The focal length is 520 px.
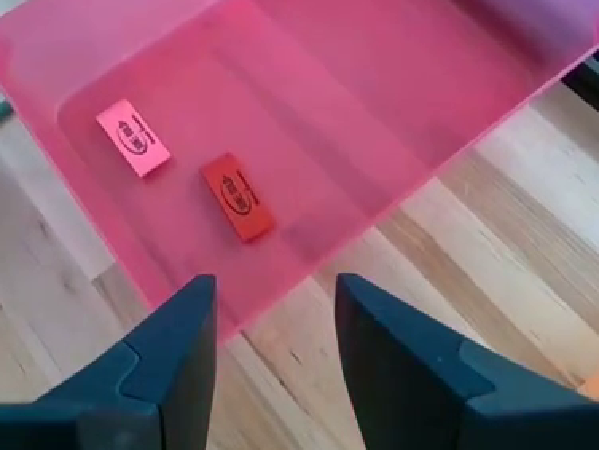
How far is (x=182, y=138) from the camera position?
0.290m

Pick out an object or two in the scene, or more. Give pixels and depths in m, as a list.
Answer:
- pink bin [351,96]: 0.304 m

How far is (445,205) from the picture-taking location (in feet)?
0.949

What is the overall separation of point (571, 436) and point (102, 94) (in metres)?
0.301

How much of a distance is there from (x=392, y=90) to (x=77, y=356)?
0.226 m

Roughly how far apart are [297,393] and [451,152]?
0.505 ft

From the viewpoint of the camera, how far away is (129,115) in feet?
0.927

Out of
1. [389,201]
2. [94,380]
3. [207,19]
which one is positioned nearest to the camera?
[94,380]

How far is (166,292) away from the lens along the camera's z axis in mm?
263

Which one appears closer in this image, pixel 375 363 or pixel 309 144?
pixel 375 363

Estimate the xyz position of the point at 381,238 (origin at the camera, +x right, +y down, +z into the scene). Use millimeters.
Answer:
(42, 7, 281)

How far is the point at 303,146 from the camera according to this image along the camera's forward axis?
293 millimetres

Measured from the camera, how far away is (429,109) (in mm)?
305

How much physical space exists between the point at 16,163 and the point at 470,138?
25.8 cm

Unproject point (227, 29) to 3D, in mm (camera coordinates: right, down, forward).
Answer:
(-45, -121, 314)

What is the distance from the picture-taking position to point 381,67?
31.1 centimetres

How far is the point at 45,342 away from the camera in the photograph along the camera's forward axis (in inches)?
9.90

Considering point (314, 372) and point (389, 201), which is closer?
point (314, 372)
